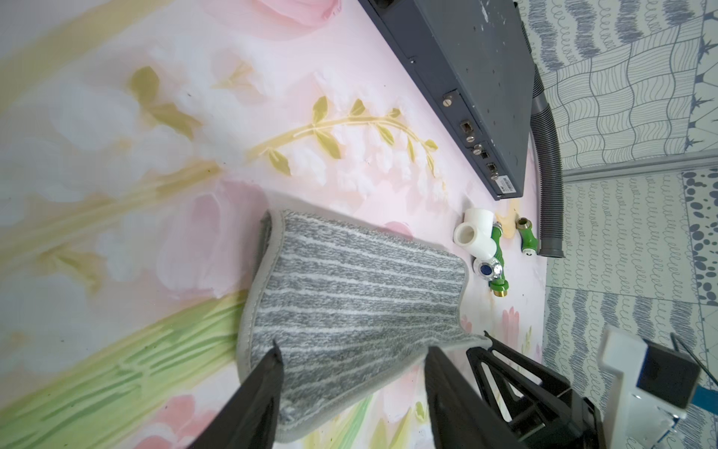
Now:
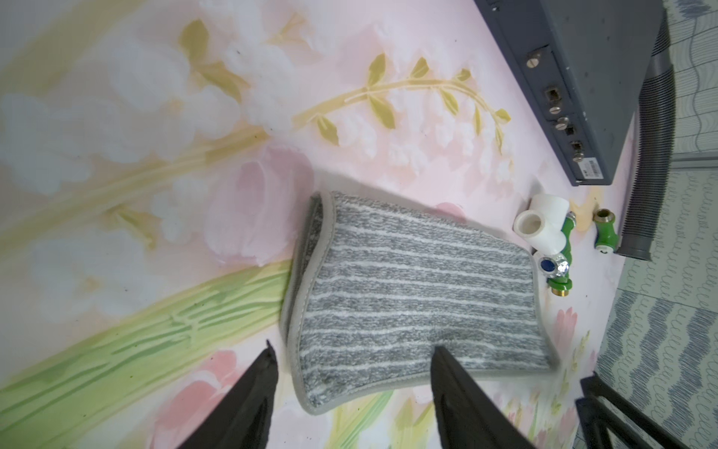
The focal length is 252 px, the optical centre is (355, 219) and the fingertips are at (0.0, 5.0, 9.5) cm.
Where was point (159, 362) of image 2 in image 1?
[101, 422]
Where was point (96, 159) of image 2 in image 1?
[33, 200]
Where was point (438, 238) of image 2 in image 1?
[384, 254]
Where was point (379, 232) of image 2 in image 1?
[328, 244]
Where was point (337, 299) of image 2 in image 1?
[287, 315]
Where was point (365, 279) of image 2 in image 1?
[316, 293]
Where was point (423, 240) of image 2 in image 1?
[370, 255]
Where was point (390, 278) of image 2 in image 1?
[340, 292]
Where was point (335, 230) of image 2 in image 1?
[285, 238]
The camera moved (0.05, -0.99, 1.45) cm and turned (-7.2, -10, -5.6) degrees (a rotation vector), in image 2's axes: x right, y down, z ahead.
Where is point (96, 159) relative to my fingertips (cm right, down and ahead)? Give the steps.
Same point in image 1: (33, 200)
Lens distortion: small
With the camera's turn undone = (33, 200) rotated by (7.2, 10, 5.6) degrees = (127, 149)
Parallax in x = 127 - 96 = 31 px
Pixels from centre = 127 - 355 = -228 px
Depth = (focal length * move right - pixels from centre * move ahead) / parallax = (252 * 0.05 - (-228) * 1.45) / 31 = (12.6 - (-330.6)) / 31 = 343.2 / 31 = 11.1 cm
Right of the camera ~ -11.5 cm
Down from the camera ~ -2.5 cm
From the fingertips = (right, down, depth) - fingertips = (-11.5, -2.5, 11.1) - (0.0, 5.0, 9.5) = (-11.5, -7.5, 1.6) cm
If I closed now, would that point be between the fingertips? no
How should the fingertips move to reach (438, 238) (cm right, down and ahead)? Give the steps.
Same point in image 1: (384, 254)
Lens distortion: small, but non-square pixels can throw off triangulation
Estimated depth ~ 21.2 cm
Right of the camera = (x - centre x) * depth / focal length = (438 - 355) * 21.2 / 252 = 7.0 cm
Down from the camera = (y - centre y) * depth / focal length = (238 - 219) * 21.2 / 252 = 1.6 cm
From the fingertips = (right, down, depth) - fingertips = (7.0, 1.6, 21.2) - (0.0, 5.0, 9.5) = (7.0, -3.4, 11.7) cm
If I closed now, would that point be between the fingertips? no
